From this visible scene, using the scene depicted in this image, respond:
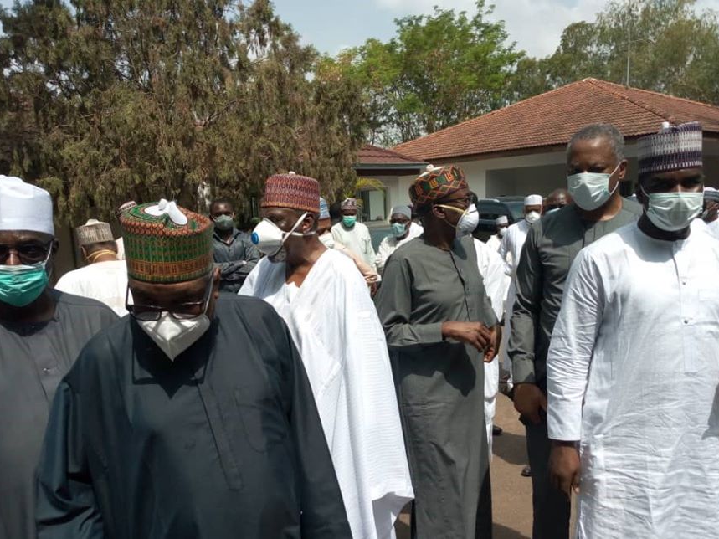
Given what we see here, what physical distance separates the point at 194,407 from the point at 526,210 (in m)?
7.18

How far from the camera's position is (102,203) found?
25.5ft

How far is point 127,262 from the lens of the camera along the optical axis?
148 cm

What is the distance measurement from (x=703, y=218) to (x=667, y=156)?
682 cm

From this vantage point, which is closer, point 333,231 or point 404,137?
point 333,231

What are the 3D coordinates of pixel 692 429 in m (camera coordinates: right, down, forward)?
(1.19, 0.57, 2.13)

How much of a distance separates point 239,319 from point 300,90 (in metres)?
7.62

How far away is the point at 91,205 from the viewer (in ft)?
26.8

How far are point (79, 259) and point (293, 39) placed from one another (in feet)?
18.0

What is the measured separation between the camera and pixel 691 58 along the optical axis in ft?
112

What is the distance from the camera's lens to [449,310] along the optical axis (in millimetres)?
2930

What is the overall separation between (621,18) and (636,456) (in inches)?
1745

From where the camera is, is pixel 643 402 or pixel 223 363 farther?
pixel 643 402

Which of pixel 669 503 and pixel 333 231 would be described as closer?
pixel 669 503

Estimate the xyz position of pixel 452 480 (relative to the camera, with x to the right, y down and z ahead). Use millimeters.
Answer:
(455, 1034, 2907)

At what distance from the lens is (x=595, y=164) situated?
2605 millimetres

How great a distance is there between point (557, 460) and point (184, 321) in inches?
59.7

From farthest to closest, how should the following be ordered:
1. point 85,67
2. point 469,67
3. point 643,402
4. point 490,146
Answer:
point 469,67 → point 490,146 → point 85,67 → point 643,402

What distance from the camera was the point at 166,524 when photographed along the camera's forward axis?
56.4 inches

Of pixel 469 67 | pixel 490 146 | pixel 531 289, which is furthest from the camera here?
pixel 469 67

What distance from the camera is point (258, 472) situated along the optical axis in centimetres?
149

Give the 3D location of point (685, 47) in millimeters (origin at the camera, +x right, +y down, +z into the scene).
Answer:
(18392, -12554, 33622)

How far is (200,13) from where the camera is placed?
8091 millimetres
